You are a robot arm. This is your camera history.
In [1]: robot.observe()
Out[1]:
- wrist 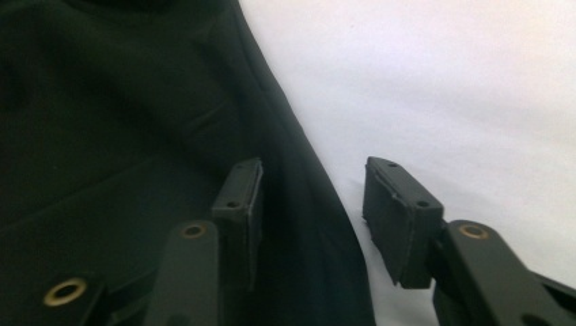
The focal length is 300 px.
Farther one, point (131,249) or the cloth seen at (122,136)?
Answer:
cloth seen at (122,136)
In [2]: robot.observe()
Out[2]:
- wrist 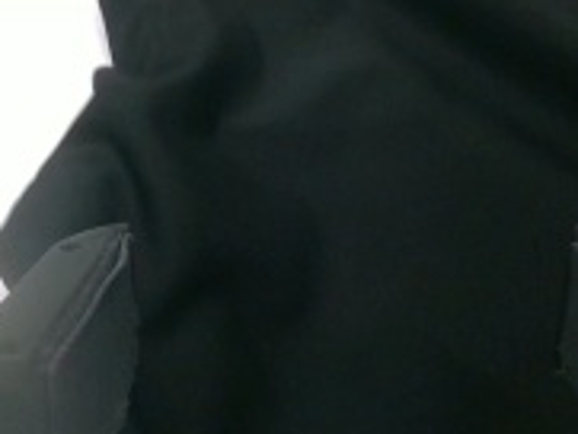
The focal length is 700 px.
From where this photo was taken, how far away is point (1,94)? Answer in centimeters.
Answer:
21.3
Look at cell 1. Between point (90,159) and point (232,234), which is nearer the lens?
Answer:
point (232,234)
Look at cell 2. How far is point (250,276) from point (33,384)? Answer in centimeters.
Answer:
9.5
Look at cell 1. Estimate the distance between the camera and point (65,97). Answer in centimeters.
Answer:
17.3
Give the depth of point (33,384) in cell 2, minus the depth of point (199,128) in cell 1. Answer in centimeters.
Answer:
-9.6
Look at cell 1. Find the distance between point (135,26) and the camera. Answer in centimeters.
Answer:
19.4
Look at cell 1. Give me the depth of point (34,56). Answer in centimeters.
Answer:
17.9
